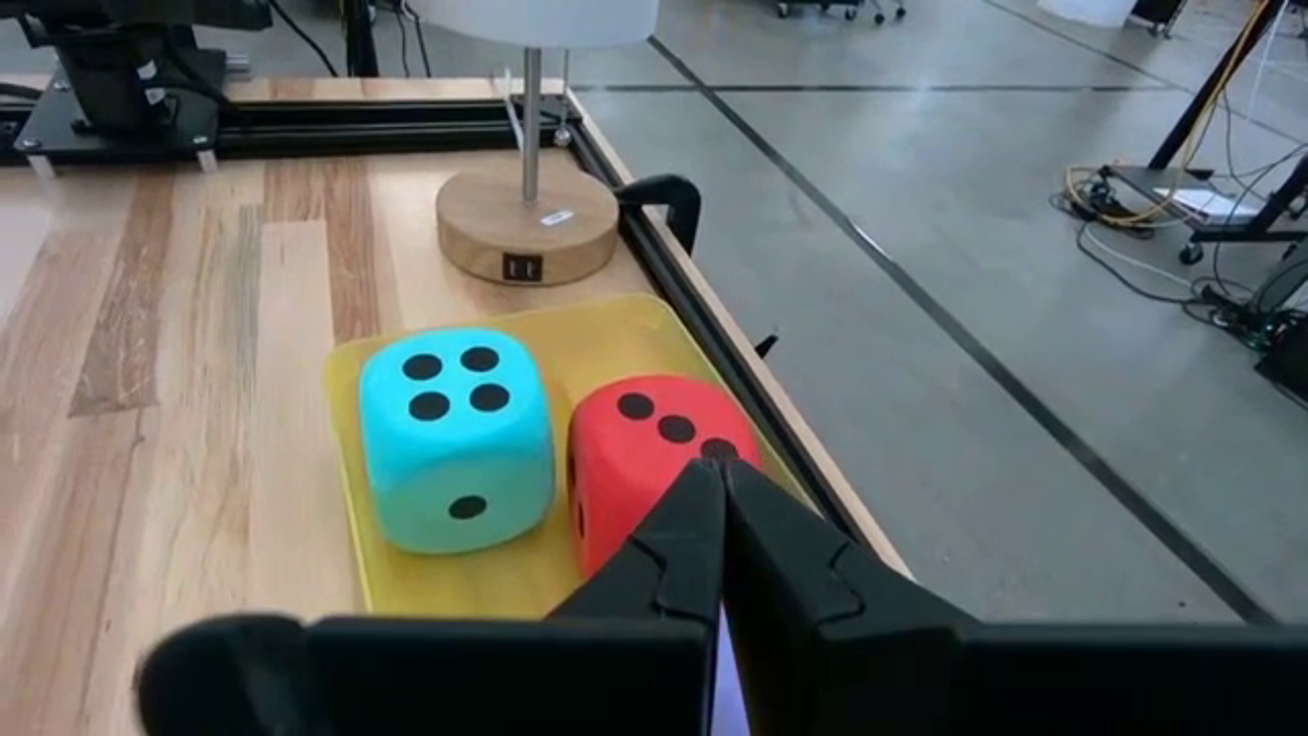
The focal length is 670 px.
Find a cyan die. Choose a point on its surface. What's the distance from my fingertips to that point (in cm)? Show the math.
Where the fingertips would meet: at (722, 482), depth ≈ 10.9 cm
Cyan die: at (452, 387), depth ≈ 29.5 cm
Forward = object depth - fingertip depth = 29.5 - 10.9 = 18.6 cm
Right of the fingertips ≈ -10.1 cm
Down from the fingertips ≈ -1.1 cm
Total distance = √(forward² + right² + down²) = √(18.6² + (-10.1)² + (-1.1)²) = 21.2 cm
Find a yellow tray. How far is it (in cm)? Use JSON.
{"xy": [605, 340], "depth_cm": 46.0}
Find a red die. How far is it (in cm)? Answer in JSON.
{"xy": [657, 420], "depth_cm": 29.9}
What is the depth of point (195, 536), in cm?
31.2
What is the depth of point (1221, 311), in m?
2.32
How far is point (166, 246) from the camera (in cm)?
46.3
